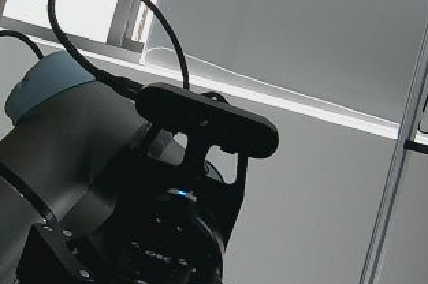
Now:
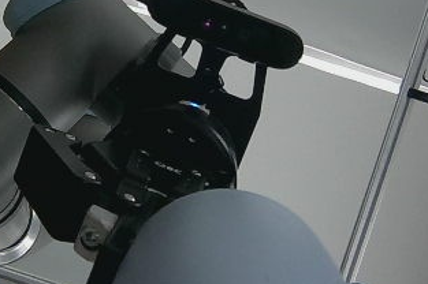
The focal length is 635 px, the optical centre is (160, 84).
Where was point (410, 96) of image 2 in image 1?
[407, 147]
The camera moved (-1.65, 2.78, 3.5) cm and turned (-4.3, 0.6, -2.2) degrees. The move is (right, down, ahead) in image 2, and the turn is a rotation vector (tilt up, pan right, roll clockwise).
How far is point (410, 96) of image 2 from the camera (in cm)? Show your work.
Match in image 1: (407, 147)
Lens distortion: small
Without the rotation = (407, 147) rotated by (4.3, -0.6, 2.2) degrees = (396, 108)
Disparity in x = 396 - 410 = -14 px
Pixels from centre = 396 - 160 = 236 px
Depth = (focal length * move right - pixels from centre * move ahead) / disparity = (635 * (-1.65) - 236 * 3.5) / (-14) = (-1047.75 - 826) / (-14) = -1873.75 / (-14) = 133.8 cm
